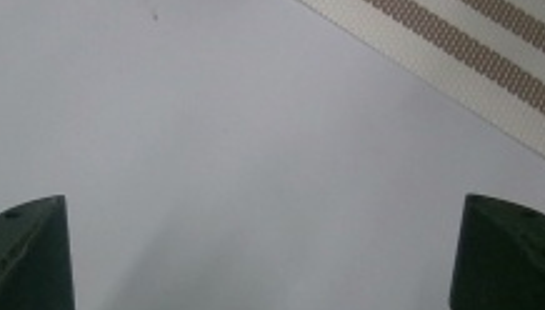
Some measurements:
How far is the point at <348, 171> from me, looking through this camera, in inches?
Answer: 6.3
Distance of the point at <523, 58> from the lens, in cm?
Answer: 19.1
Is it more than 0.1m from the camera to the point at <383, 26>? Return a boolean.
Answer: true
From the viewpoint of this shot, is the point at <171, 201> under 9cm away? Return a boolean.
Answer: false
